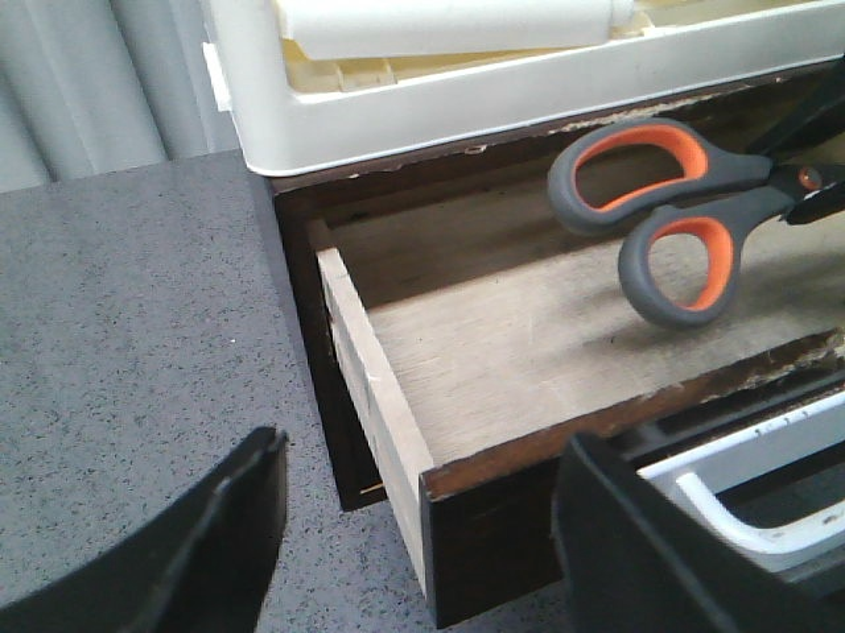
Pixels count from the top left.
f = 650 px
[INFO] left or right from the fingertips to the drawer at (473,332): Right.
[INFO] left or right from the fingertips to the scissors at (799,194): Right.
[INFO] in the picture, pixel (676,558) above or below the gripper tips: Below.
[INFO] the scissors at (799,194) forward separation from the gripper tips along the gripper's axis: 14.0 centimeters.
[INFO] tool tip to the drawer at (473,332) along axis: 17.8 centimeters.
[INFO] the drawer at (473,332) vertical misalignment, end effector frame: 5.3 centimeters down.
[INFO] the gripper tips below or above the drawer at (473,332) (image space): Below.
